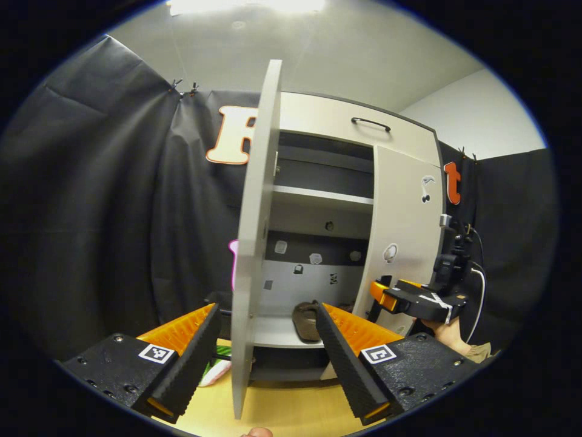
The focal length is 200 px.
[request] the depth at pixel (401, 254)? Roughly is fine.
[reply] around 16 in
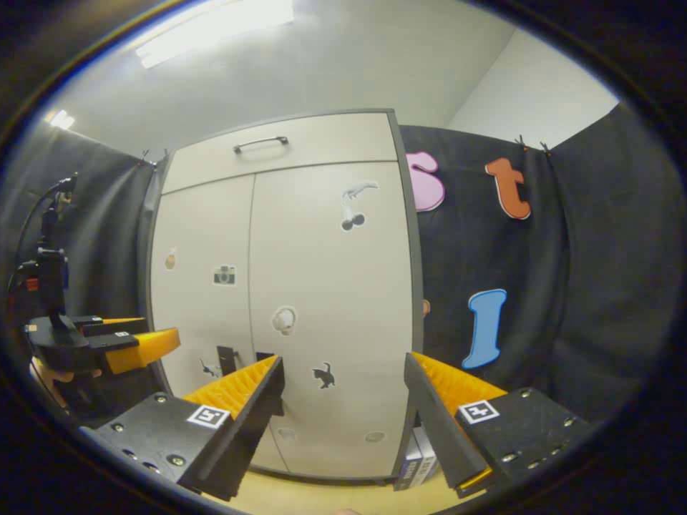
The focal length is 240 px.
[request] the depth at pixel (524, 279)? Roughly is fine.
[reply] around 23 in
